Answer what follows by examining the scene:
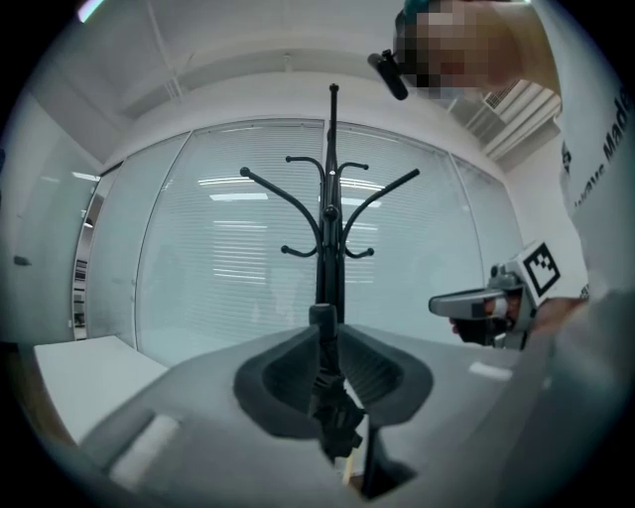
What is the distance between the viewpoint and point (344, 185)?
2.983ft

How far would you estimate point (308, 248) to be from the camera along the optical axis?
742 millimetres

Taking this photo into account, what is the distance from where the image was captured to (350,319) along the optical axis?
714 mm

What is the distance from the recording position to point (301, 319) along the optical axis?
2.176 ft
